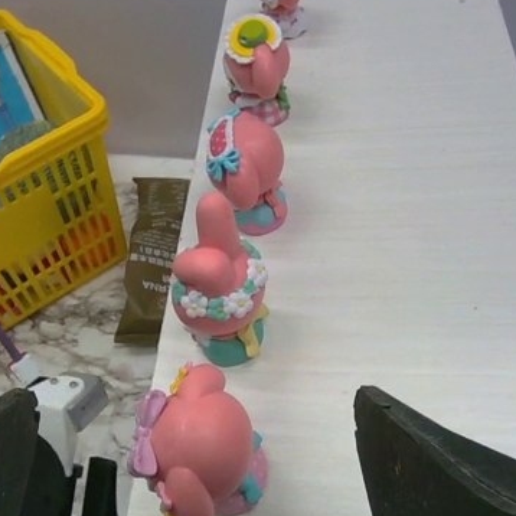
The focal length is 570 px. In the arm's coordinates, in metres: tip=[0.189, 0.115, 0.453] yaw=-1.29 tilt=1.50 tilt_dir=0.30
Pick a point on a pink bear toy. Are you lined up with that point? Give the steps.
Pink bear toy: pixel (198, 453)
Spot straight below the gripper: (221, 472)
Gap right in the picture ≈ -0.006 m
Gap up in the picture ≈ 0.004 m
Picture right, in the arm's axes = (cos(yaw), sin(yaw)) = (cos(-1.29), sin(-1.29)) = (0.277, -0.961)
Picture up, in the arm's axes = (-sin(yaw), cos(yaw)) = (0.961, 0.277)
Move = gap right * picture right + gap up * picture up = -0.006 * (0.277, -0.961) + 0.004 * (0.961, 0.277) = (0.002, 0.007) m
New position = tip + move = (0.189, 0.115) + (0.002, 0.007) = (0.191, 0.122) m
Distance to move = sqrt(0.002^2 + 0.007^2) = 0.007 m
Lined up (within 0.02 m)? 0.007 < 0.02, so yes
